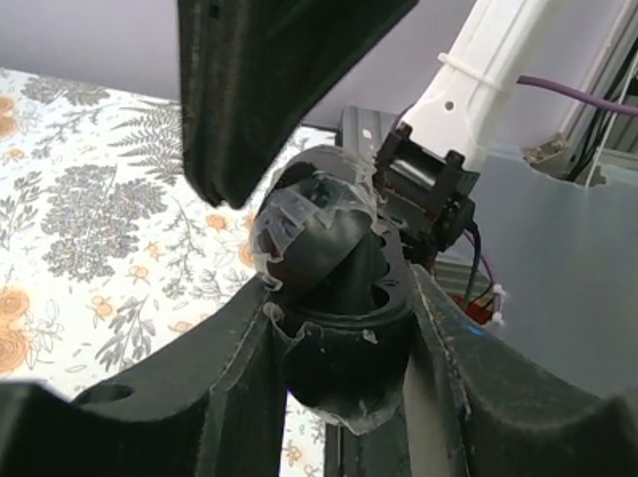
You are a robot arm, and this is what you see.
Prompt: I need the actual distance from the point at (577, 114) to the point at (337, 245), not the on-screen one. Use mm. Just the number.
Response: 749

Prompt: Estimate the distance from the camera to the point at (273, 370). Use mm. Just the number.
Response: 105

Prompt: So how far away from us is the point at (337, 245) in this picture in mm? Just the number.
Response: 104

Prompt: From the point at (124, 7), how far is the point at (371, 466) in mm? Just the number.
Response: 556

Prompt: What's the depth of the point at (371, 466) in this frame in mm? Just the number.
Response: 440

Prompt: Report the point-to-point distance between the point at (273, 370) and the point at (217, 10). Use mm. Just the number.
Response: 71

Prompt: Does the point at (534, 186) lie farther from the camera than the point at (217, 10)? (yes/no)
Response: Yes.

Prompt: Depth to the point at (577, 114), please. Use mm. Just the number.
Response: 762

